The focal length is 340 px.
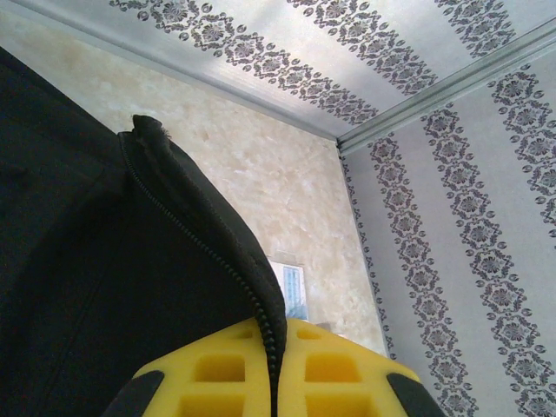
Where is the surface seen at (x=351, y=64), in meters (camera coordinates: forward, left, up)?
(0.600, -0.140, 0.259)

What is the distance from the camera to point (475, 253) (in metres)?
0.65

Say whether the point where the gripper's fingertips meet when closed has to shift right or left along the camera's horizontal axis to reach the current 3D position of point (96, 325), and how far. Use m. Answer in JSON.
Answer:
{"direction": "left", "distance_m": 0.149}

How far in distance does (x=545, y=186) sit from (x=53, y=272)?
72.4 centimetres

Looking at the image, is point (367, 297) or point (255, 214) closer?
point (255, 214)

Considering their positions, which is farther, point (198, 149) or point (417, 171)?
point (417, 171)

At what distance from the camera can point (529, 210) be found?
593 mm

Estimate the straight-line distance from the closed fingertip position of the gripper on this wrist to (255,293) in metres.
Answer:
0.02

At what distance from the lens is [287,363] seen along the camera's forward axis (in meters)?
0.07

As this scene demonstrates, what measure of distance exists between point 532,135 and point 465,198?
0.15 metres

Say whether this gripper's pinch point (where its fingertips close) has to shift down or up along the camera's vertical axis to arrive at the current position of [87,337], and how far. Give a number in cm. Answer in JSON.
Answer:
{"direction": "down", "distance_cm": 7.0}

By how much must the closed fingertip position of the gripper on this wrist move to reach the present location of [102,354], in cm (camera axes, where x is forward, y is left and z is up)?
(18.5, 14.0, -8.4)

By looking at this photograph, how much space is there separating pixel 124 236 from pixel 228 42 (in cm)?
33.7

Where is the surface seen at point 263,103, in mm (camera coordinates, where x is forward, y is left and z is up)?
(640, 16, 201)

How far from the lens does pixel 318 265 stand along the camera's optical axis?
0.59m

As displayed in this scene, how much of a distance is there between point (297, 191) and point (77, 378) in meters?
0.44

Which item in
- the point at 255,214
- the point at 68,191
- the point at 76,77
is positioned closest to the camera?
the point at 68,191

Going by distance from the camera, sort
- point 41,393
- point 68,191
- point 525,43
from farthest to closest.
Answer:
1. point 525,43
2. point 68,191
3. point 41,393

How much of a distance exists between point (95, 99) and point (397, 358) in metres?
0.73

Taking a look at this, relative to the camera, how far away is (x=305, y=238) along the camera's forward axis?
0.59 meters

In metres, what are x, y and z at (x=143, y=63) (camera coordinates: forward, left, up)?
(0.471, 0.178, 0.205)

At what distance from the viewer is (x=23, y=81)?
328mm

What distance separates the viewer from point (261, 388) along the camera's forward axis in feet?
0.20

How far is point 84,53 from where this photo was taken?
40.5cm

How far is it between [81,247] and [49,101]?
0.15 m

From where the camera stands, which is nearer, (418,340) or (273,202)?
(273,202)

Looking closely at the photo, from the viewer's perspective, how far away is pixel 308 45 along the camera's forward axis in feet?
1.76
